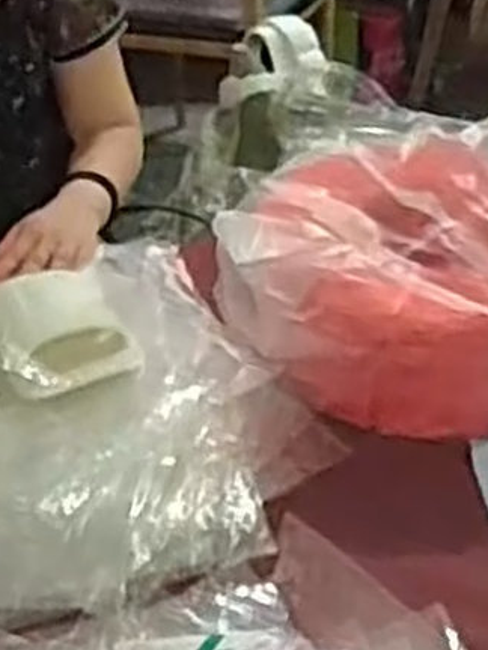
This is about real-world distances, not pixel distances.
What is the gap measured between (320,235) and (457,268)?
4.20 inches

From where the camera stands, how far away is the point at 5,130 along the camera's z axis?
120.6cm

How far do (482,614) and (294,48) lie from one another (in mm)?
882

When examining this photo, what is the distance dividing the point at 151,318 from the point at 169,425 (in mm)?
130

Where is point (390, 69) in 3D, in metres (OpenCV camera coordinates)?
(0.330, -0.574, 2.642)

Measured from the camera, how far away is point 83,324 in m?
0.937

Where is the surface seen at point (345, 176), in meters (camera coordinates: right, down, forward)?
(0.085, -0.124, 0.978)

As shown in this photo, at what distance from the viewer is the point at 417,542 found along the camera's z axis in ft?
2.585

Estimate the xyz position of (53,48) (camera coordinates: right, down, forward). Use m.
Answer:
(-0.201, -0.290, 1.214)

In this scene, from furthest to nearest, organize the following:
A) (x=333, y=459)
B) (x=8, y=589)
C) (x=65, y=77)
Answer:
(x=65, y=77) → (x=333, y=459) → (x=8, y=589)

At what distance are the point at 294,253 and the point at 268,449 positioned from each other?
14.9 cm

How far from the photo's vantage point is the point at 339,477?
83.2cm

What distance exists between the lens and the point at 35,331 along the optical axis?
917mm

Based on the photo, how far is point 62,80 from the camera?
4.091 ft

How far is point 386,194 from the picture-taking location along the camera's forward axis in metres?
0.941

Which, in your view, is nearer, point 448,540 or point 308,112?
point 448,540

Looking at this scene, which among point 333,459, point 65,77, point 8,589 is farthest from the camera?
point 65,77

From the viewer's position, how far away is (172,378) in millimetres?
894

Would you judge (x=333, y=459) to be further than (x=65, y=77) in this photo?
No

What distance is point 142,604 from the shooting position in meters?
0.747

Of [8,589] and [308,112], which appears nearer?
[8,589]

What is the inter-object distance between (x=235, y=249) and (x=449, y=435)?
220 mm

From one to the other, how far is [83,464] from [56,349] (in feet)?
0.440
